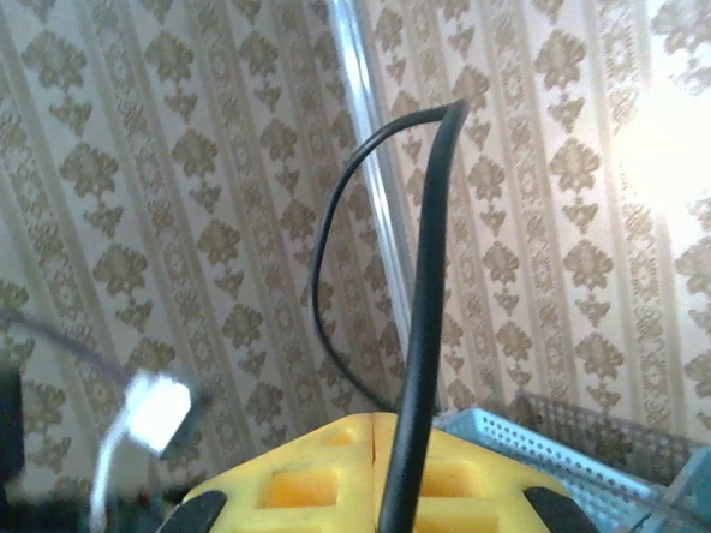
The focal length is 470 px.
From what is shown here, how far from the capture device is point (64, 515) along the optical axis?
25.1 cm

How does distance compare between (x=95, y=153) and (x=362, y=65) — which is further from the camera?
(x=362, y=65)

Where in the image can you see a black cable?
(418, 331)

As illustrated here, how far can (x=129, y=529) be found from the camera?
0.228 meters

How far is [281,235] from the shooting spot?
0.771m

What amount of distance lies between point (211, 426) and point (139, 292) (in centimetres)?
23.1

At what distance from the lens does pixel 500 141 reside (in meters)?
0.673

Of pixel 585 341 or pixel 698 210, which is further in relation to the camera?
pixel 585 341

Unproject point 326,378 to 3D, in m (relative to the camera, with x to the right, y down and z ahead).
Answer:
(-0.051, 0.197, 0.831)

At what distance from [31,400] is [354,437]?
2.134ft

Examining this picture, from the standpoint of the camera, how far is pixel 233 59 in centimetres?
71.1

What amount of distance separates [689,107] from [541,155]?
181mm

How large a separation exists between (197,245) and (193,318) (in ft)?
0.352

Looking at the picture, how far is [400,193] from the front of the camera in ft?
2.836

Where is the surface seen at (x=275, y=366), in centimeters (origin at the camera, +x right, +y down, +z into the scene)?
(-13.0, 16.4, 77.3)

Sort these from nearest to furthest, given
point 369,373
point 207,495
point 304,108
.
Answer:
point 207,495, point 304,108, point 369,373

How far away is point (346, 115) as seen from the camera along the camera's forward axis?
838 millimetres

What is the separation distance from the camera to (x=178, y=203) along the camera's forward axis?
26.50 inches
